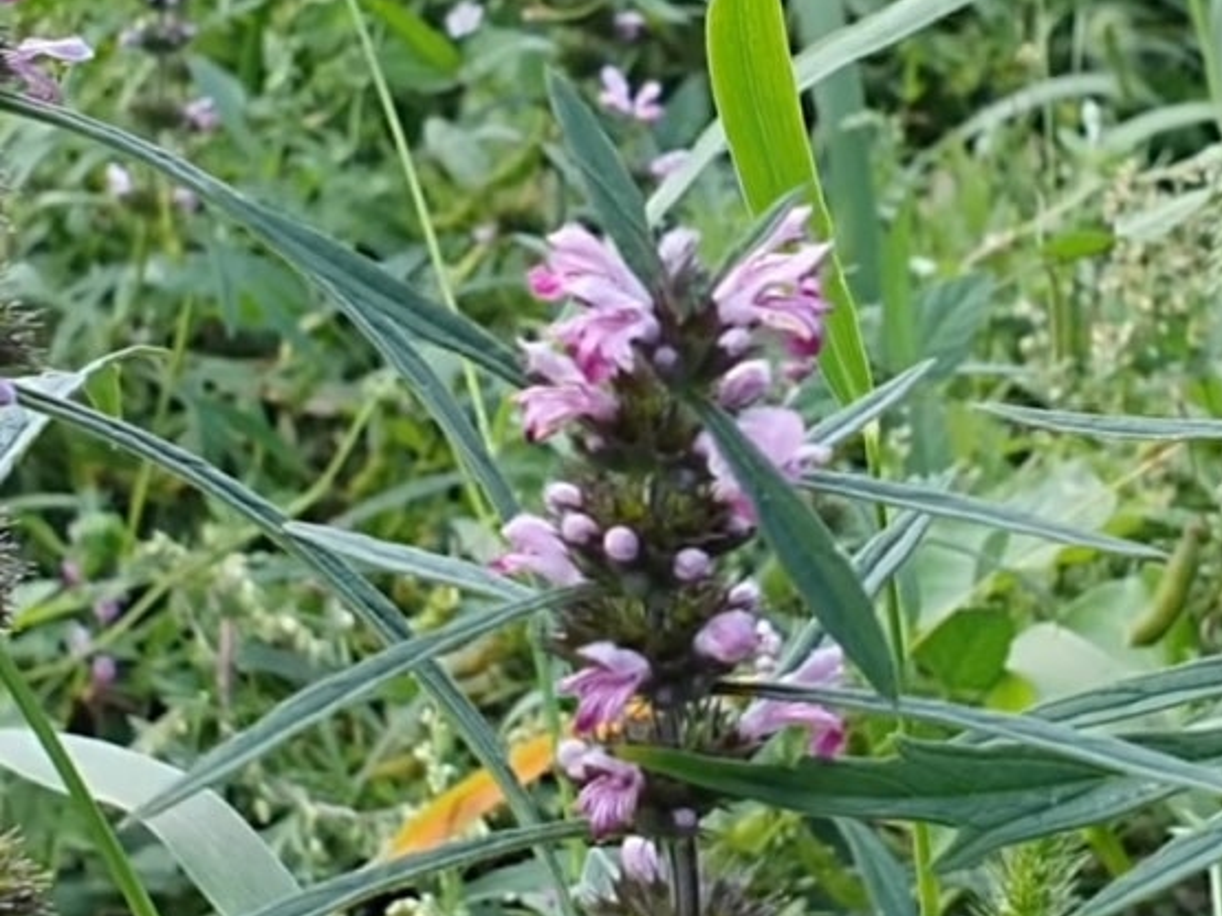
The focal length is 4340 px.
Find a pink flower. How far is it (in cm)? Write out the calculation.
Pixel: (778, 289)
Edge pixels: (767, 331), (798, 208)
Size in the image = √((798 - 767)² + (331 - 208)²) = 127 px
True size ≈ 1.7 cm
Distance = focal length · true size / size in the image = 4340 · 1.7 / 127 = 58.1 cm
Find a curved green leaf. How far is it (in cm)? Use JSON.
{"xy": [767, 45], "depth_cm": 68.1}
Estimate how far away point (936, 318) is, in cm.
108.4
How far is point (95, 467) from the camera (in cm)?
117.7
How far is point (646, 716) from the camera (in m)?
0.602
